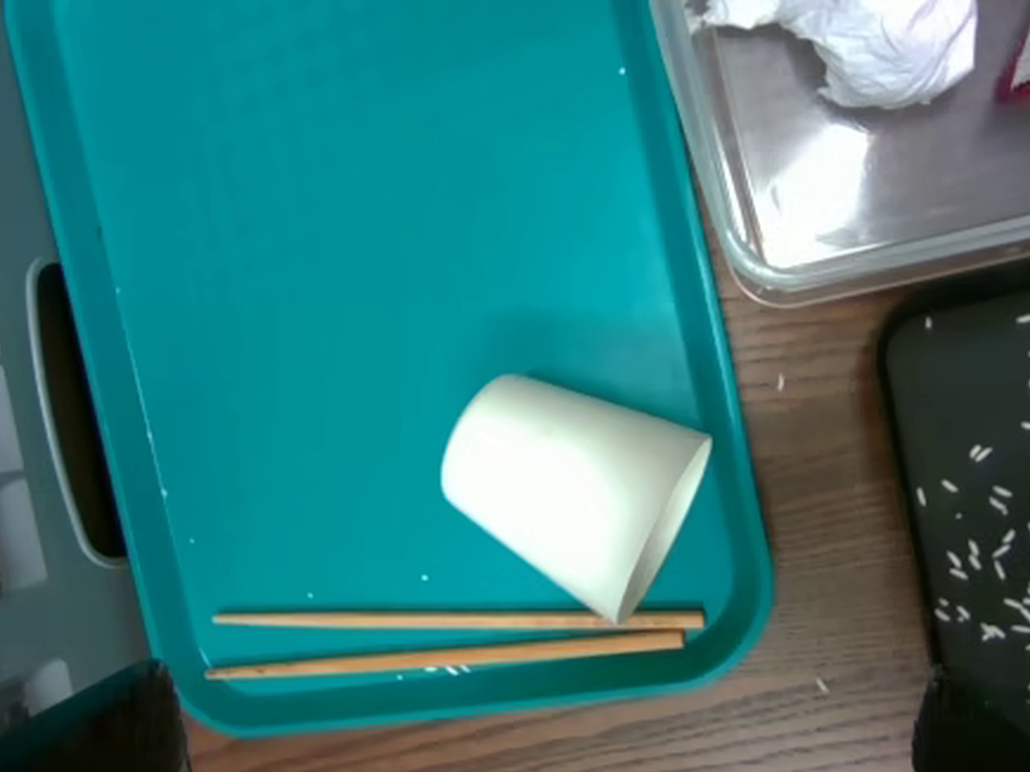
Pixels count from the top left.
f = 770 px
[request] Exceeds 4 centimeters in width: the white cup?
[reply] yes
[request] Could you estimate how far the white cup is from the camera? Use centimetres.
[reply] 27.5 centimeters
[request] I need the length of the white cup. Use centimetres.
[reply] 10.0 centimeters
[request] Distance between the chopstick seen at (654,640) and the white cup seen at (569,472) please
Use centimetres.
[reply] 9.5 centimeters
